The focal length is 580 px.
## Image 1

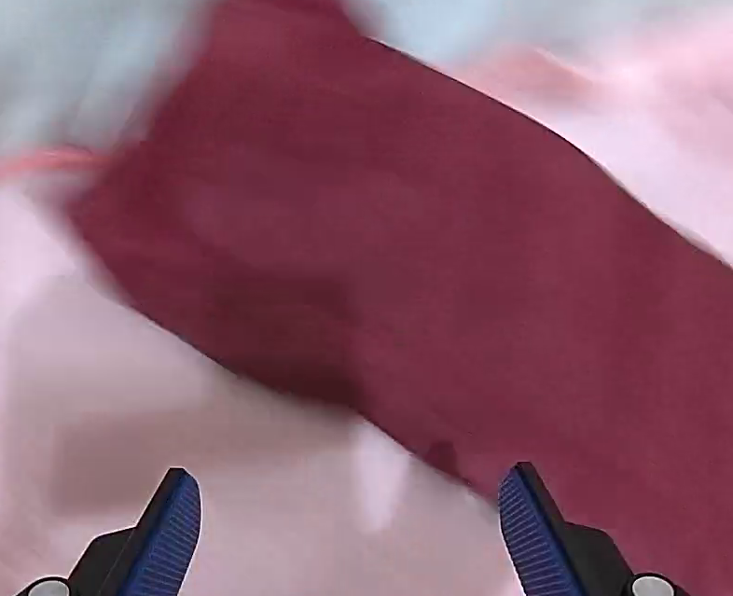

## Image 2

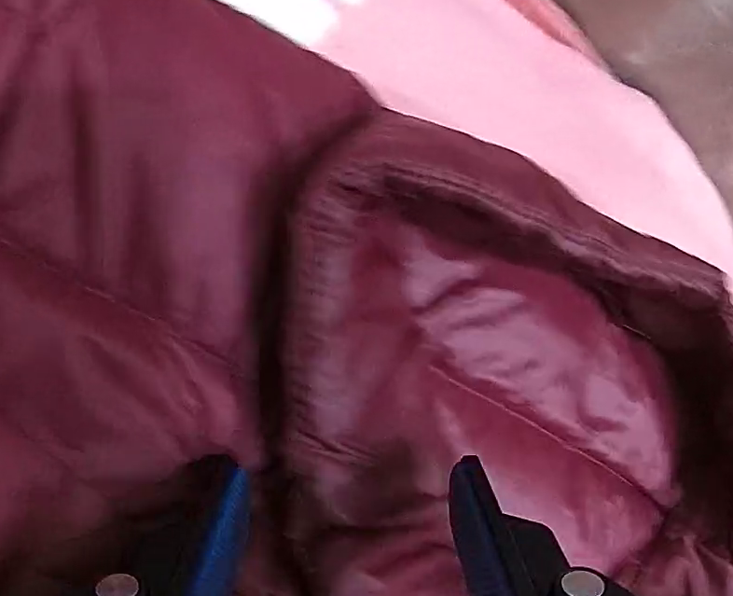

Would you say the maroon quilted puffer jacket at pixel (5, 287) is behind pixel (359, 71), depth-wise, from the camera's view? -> no
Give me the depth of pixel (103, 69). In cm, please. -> 10 centimetres
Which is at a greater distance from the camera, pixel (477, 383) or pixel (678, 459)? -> pixel (678, 459)
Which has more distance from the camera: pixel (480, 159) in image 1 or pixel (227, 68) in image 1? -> pixel (480, 159) in image 1
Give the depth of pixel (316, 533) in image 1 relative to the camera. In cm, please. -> 14 centimetres
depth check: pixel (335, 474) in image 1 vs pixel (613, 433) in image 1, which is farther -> pixel (613, 433) in image 1
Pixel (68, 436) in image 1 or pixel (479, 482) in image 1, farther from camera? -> pixel (479, 482) in image 1
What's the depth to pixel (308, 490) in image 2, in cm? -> 11 centimetres
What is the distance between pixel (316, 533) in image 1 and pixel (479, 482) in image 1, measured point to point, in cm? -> 5 centimetres
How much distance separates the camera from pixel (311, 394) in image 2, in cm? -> 11 centimetres
